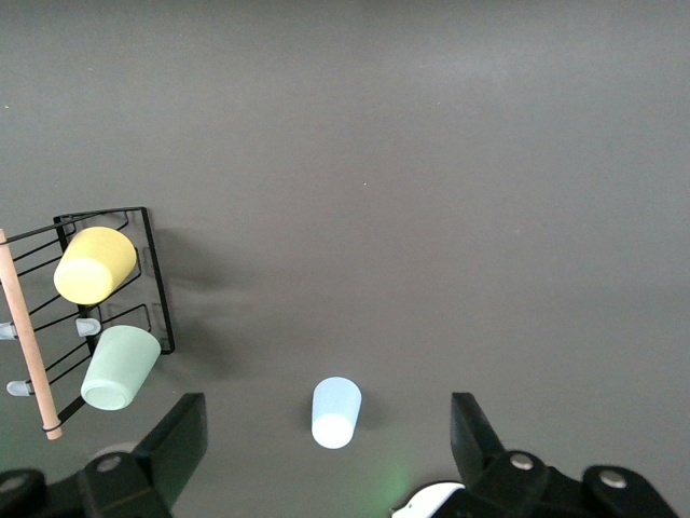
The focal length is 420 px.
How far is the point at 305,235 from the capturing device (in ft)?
1.92

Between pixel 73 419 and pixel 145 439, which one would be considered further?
pixel 73 419

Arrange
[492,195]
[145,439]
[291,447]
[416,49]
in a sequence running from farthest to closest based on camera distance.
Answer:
[291,447] → [492,195] → [416,49] → [145,439]

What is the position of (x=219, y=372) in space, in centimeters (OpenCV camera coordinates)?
(-20.2, 17.6, 65.5)

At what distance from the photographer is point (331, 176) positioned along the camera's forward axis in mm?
561

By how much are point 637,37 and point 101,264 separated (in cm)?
68.3

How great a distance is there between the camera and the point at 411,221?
1.886ft

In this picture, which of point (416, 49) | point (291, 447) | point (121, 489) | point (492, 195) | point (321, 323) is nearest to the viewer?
point (121, 489)

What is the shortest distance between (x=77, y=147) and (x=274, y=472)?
587mm

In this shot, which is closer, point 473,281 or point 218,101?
point 218,101

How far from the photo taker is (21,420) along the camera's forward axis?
0.70 metres

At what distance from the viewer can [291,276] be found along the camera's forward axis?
1.982 ft

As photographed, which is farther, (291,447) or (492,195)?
(291,447)

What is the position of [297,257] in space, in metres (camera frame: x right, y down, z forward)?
(-0.072, -0.005, 0.596)

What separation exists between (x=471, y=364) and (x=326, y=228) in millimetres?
303

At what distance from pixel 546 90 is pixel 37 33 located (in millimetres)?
646

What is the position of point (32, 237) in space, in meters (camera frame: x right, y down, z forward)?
(-0.458, -0.033, 0.601)

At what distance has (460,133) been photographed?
1.770 ft

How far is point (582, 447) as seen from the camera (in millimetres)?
670

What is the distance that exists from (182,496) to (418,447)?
0.43m

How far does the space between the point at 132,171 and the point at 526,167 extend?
53.3 cm

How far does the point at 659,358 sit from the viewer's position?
62.0 cm

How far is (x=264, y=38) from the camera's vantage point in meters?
0.52
